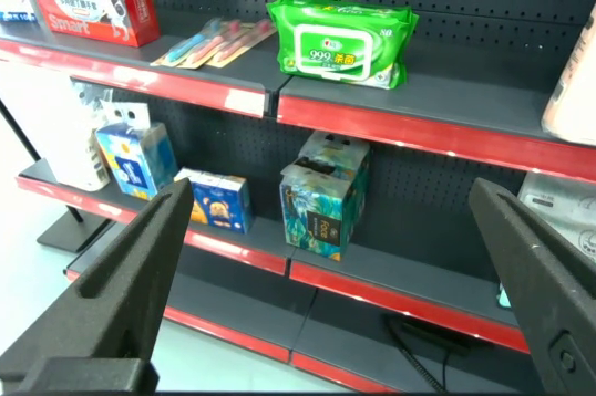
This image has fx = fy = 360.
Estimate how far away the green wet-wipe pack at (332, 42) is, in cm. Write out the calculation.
Real span: about 18.0 cm
Edges: (279, 38), (404, 48)
Span in the image = sqrt((404 - 279)^2 + (48 - 38)^2) = 125 px
Distance from the camera = focal length * real span / span in the image = 360 * 18.0 / 125 = 51.8 cm
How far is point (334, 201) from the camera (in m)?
0.677
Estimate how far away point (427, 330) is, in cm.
102.7
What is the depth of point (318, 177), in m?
0.698
